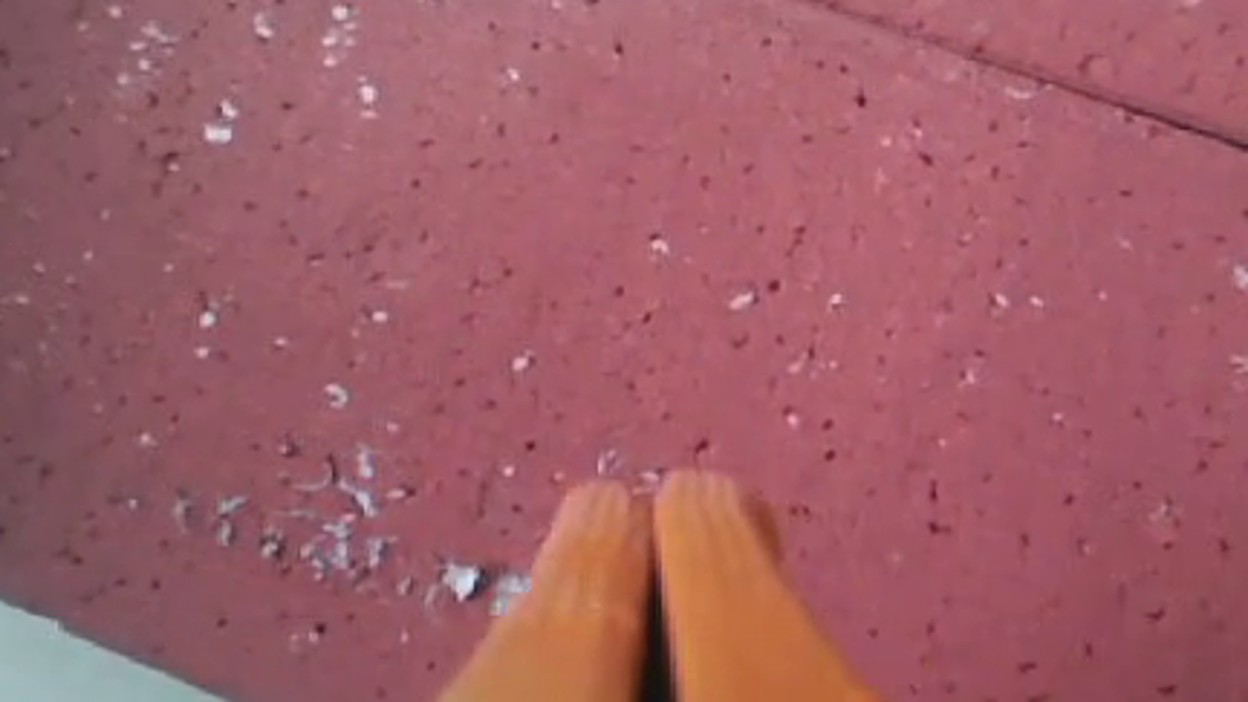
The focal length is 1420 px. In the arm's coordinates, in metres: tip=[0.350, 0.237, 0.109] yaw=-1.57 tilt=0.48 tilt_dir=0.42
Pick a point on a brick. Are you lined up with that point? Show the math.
Brick: pixel (296, 180)
Going straight down, the gripper lands at: (764, 488)
Error right in the image ~ -0.070 m
Error up in the image ~ 0.042 m
Image right, in the arm's axes = (cos(yaw), sin(yaw)) = (cos(-1.57), sin(-1.57)) = (0.001, -1.000)
Image up, in the arm's axes = (-sin(yaw), cos(yaw)) = (1.000, 0.001)
Move = error right * image right + error up * image up = -0.070 * (0.001, -1.000) + 0.042 * (1.000, 0.001) = (0.042, 0.070) m
Goal = tip + move = (0.350, 0.237) + (0.042, 0.070) = (0.392, 0.307) m
Length of the move = sqrt(0.042**2 + 0.070**2) = 0.082 m
Lined up (within 0.02 m)? 0.082 >= 0.02, so no
